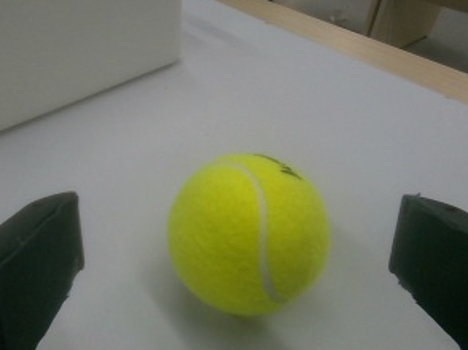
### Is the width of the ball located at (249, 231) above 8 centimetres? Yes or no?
No

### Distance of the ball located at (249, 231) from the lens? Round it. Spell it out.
Twelve centimetres

